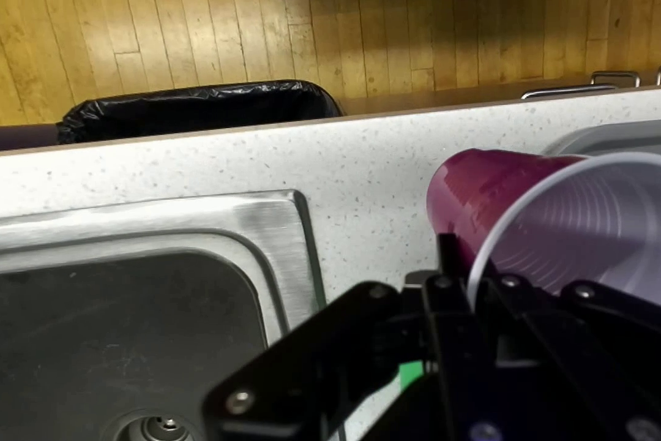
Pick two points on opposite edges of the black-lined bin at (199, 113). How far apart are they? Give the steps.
Physical span ≈ 37.4 cm
Edge pixels: (57, 122), (330, 95)
Apparent span = √((330 − 57)² + (122 − 95)²) = 274 px
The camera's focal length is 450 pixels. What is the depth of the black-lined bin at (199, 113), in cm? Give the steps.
Distance from the camera = focal length × physical span ÷ apparent span = 450 × 37.4 ÷ 274 = 61.4 cm
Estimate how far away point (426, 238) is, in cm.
33.7
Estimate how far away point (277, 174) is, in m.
0.311
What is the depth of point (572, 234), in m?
0.202
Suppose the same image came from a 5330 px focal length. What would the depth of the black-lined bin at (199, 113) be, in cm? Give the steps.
Distance from the camera = focal length × physical span ÷ apparent span = 5330 × 37.4 ÷ 274 = 727.5 cm
